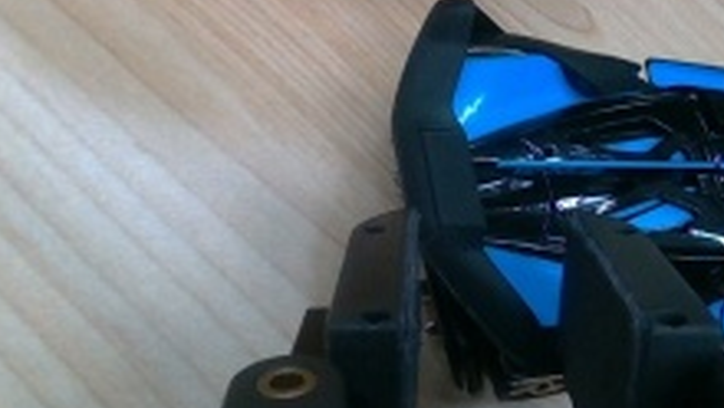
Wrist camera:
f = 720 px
(1) how far between the point at (41, 70) and the point at (630, 143)
(Unit: inches)
Solution: 4.3
(2) how far between the point at (472, 357) and the point at (360, 307)
(Unit: inches)
Solution: 1.5
(3) how far between the point at (93, 21) and the point at (129, 399)
(Unit: inches)
Solution: 2.9
